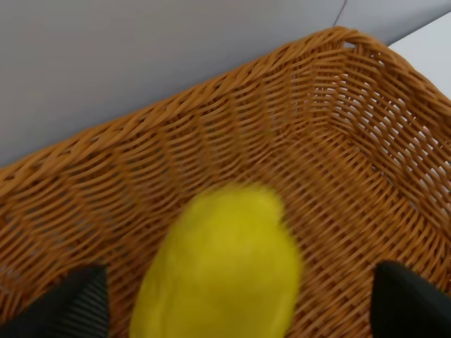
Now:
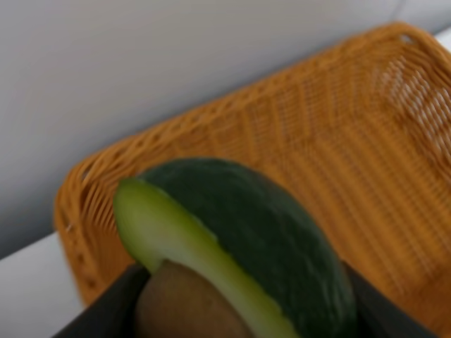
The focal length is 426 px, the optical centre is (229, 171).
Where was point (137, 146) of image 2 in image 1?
[6, 180]
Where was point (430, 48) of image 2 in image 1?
[378, 53]
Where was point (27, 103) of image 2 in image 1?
out of view
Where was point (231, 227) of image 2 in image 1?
moved
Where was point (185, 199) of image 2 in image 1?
moved
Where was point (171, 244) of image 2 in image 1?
moved
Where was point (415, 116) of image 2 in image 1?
[366, 130]
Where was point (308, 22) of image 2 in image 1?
[236, 24]
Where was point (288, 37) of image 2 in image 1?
[214, 43]
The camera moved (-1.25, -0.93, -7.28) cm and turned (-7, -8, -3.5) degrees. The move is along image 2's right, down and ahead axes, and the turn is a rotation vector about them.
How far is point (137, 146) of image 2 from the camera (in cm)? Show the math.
In image 1: (6, 180)
Lens distortion: small
Corrected for the turn = (6, 180) rotated by (7, 8, 3.5) degrees = (77, 118)
Shift in x = 77 - 137 = -60 px
Pixels from centre = 77 - 229 = -152 px
Depth = (focal length · move right - pixels from centre · move ahead) / shift = (426 · (-1.25) - (-152) · (-7.28)) / (-60) = (-532.5 - 1106.56) / (-60) = -1639.06 / (-60) = 27.3 cm
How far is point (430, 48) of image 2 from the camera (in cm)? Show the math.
In image 1: (378, 53)
Lens distortion: small
Corrected for the turn = (378, 53) rotated by (7, 8, 3.5) degrees = (467, -3)
Shift in y = -3 - 48 = -51 px
Pixels from centre = -3 - 171 = -174 px
Depth = (focal length · move down - pixels from centre · move ahead) / shift = (426 · (-0.93) - (-174) · (-7.28)) / (-51) = (-396.18 - 1266.72) / (-51) = -1662.9 / (-51) = 32.6 cm
